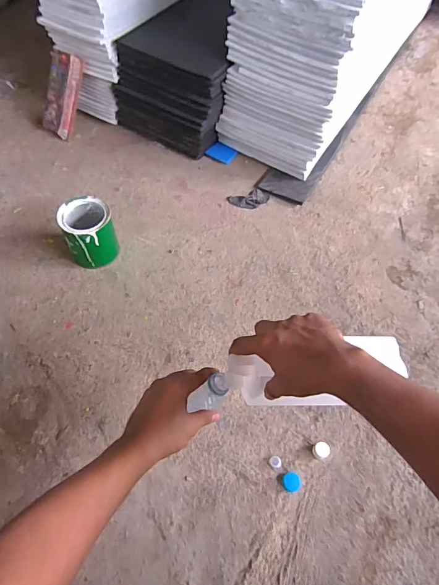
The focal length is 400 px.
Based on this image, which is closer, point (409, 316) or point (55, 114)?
point (409, 316)

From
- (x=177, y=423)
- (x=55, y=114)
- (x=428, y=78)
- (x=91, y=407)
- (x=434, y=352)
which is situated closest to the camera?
(x=177, y=423)

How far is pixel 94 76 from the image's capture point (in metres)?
1.068

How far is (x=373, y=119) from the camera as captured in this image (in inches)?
50.03

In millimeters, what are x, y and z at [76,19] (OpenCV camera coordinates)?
(-350, -667, 967)

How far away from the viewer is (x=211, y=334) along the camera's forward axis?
84.3 centimetres

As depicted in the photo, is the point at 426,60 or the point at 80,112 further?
the point at 426,60

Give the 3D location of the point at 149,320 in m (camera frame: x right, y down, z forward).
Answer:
(-0.152, 0.060, 0.858)

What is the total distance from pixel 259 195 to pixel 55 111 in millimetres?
622

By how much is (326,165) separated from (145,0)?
0.661 metres

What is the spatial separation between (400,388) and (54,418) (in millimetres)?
622

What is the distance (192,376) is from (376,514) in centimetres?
41.9

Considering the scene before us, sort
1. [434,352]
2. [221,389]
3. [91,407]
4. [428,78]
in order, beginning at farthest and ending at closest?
[428,78], [434,352], [91,407], [221,389]

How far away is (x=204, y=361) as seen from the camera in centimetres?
81.0

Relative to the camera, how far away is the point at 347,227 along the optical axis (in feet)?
3.400

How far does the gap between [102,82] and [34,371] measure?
0.794 m

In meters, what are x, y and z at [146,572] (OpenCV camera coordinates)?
(-0.113, 0.435, 0.614)

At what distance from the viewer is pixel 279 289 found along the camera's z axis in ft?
3.001

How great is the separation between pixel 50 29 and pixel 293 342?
1.075 m

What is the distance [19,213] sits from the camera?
0.984 metres

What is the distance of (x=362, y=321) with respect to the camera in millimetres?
869

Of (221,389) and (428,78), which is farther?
(428,78)

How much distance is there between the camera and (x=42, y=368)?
30.95 inches
